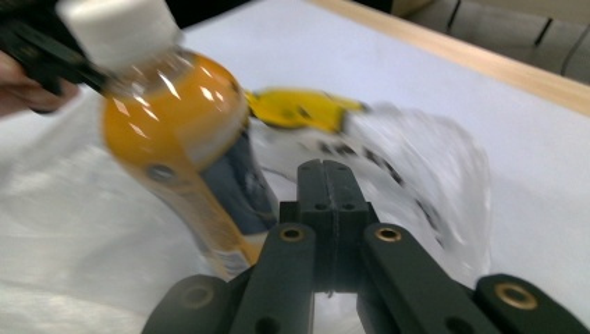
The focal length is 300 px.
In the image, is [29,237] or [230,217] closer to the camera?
[230,217]

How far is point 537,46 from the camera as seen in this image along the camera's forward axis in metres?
1.425

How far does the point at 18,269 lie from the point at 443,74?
1.335 feet

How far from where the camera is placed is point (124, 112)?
10.5 cm

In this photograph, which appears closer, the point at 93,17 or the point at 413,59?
the point at 93,17

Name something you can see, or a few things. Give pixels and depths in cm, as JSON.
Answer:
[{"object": "bottle", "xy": [180, 139], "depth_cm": 10.6}]

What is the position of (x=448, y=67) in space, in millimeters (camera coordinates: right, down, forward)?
(158, -102, 309)

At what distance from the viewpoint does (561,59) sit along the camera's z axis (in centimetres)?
134.1

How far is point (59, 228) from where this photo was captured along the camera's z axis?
25.3cm

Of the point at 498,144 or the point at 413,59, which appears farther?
the point at 413,59

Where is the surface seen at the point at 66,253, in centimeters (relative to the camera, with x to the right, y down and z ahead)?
(-17.8, 6.8, 23.4)

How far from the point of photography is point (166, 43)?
101 millimetres

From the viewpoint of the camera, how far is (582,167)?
0.210 metres

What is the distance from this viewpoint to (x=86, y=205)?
26.7 cm

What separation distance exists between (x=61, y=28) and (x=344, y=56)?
0.266 metres

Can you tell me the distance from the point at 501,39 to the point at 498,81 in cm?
159.9

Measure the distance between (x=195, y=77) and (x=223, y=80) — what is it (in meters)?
0.011

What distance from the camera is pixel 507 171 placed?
219 millimetres
